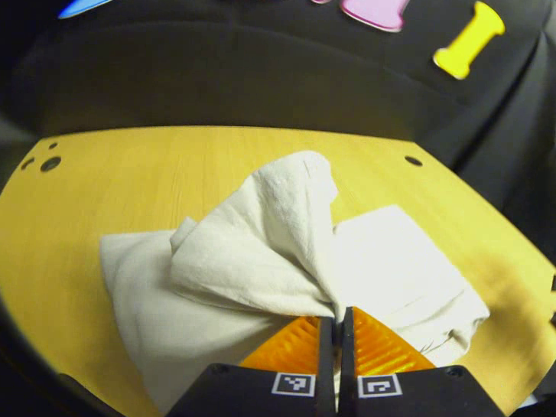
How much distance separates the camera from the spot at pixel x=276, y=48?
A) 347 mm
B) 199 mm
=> A)
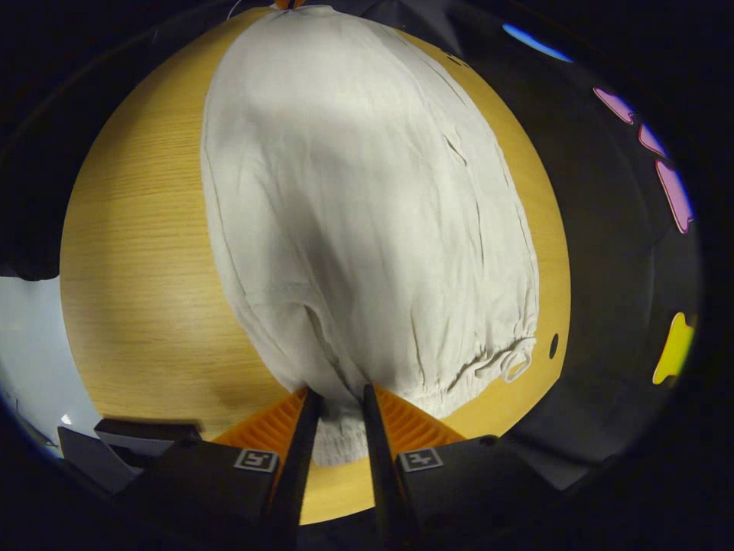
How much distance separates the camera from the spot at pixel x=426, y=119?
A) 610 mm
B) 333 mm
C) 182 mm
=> C)
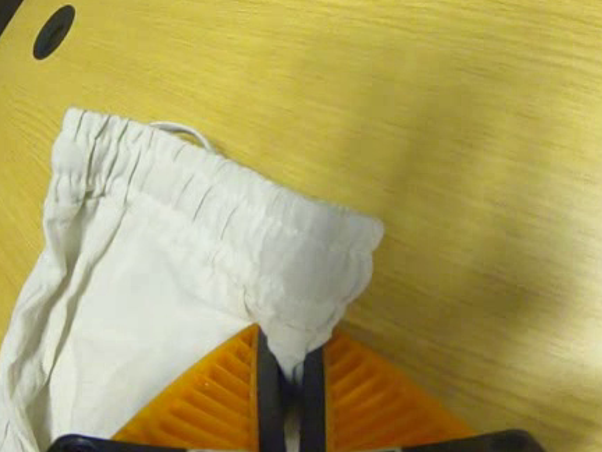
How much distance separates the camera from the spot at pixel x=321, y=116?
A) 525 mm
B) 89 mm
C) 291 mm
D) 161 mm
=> D)
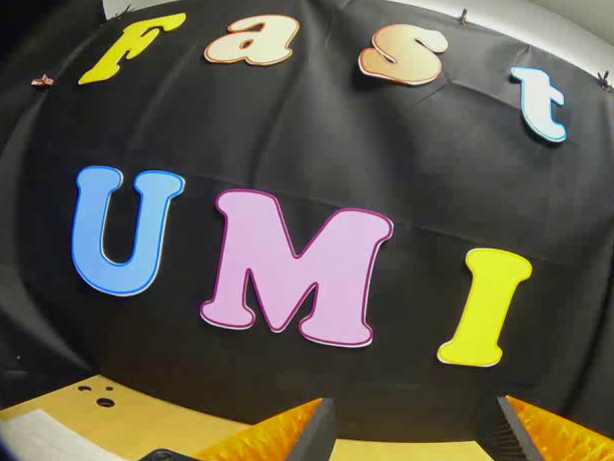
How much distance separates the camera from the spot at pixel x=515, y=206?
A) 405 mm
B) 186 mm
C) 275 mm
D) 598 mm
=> D)
